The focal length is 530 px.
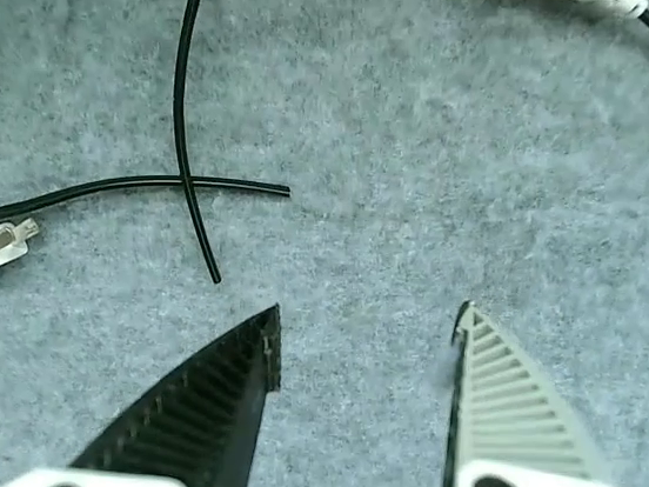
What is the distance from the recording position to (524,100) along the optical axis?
0.20m

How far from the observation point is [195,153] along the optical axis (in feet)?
0.66

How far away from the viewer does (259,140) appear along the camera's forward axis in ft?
0.66

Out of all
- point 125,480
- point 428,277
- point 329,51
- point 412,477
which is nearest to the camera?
point 125,480

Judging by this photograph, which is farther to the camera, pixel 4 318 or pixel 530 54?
pixel 4 318

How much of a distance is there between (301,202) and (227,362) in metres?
0.11

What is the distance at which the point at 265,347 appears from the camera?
0.12 m

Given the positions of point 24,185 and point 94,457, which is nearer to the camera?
point 94,457

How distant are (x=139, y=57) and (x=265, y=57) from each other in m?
0.04

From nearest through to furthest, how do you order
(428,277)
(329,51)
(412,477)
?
(329,51), (428,277), (412,477)

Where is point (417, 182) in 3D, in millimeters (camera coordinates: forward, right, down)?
(209, 36, -24)

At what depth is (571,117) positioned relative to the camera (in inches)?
7.98

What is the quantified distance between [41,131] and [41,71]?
2.2 cm

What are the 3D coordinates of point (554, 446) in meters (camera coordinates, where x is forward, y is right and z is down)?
(0.085, 0.036, 0.032)

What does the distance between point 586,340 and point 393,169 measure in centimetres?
11.4

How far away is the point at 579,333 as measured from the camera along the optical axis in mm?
231

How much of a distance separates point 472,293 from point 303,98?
0.11m

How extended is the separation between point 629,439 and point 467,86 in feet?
0.59

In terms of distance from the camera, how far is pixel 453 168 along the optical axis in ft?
0.68

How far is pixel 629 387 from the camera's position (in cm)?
24.0

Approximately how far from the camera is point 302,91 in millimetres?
197

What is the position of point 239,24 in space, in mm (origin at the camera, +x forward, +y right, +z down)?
(190, -30, -78)

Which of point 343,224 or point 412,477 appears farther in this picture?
point 412,477
